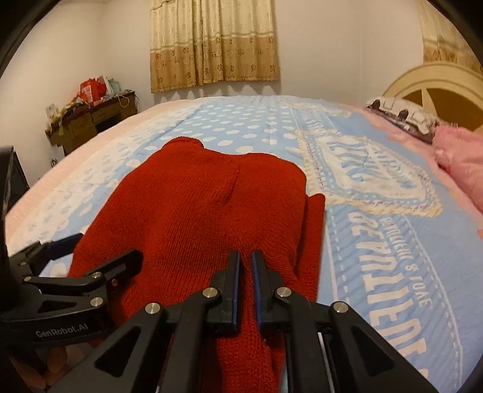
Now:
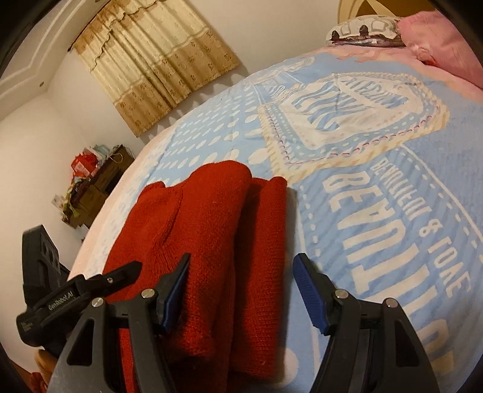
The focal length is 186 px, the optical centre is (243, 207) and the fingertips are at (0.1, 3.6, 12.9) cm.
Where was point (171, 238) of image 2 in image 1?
[233, 202]
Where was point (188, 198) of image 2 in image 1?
[248, 173]
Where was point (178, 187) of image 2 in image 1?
[233, 157]
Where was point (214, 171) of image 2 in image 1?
[278, 164]
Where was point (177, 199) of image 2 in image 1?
[234, 167]
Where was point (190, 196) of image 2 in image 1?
[251, 172]
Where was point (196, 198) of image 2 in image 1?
[260, 178]
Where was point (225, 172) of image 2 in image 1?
[290, 170]
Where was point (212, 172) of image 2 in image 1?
[276, 164]
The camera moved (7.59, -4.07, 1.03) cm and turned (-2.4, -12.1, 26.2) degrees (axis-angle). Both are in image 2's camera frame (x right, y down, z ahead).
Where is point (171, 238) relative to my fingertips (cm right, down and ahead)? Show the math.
Match in image 1: (233, 202)
Lens distortion: small
Without the rotation = (233, 202) rotated by (2.4, 12.1, -26.2) degrees = (268, 190)
Shift in x = 268 − 171 = 97 px
Pixels from centre = 268 − 243 = 25 px
Depth = (focal length × move right − pixels from centre × move ahead) / shift = (186 × 7.59 − 25 × 1.03) / 97 = (1411.74 − 25.75) / 97 = 1385.99 / 97 = 14.3 cm
Right of the camera ≈ -5.8 cm
Down from the camera ≈ 2.5 cm
Offset = (right, down, depth) − fingertips = (-5.8, 2.5, 14.3) − (0.1, 3.6, 12.9) = (-5.9, -1.1, 1.4) cm
Between the fingers? no
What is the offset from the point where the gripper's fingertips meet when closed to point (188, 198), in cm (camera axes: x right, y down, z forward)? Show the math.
Match in image 1: (248, 173)
Lens distortion: small
Without the rotation = (248, 173) rotated by (2.4, 12.1, -26.2) degrees = (269, 157)
Shift in x = 269 − 188 = 81 px
Pixels from centre = 269 − 243 = 26 px
Depth = (focal length × move right − pixels from centre × move ahead) / shift = (186 × 7.59 − 26 × 1.03) / 81 = (1411.74 − 26.78) / 81 = 1384.96 / 81 = 17.1 cm
Right of the camera ≈ -5.2 cm
Down from the camera ≈ -0.9 cm
Offset = (right, down, depth) − fingertips = (-5.2, -0.9, 17.1) − (0.1, 3.6, 12.9) = (-5.3, -4.5, 4.2) cm
Between the fingers? no
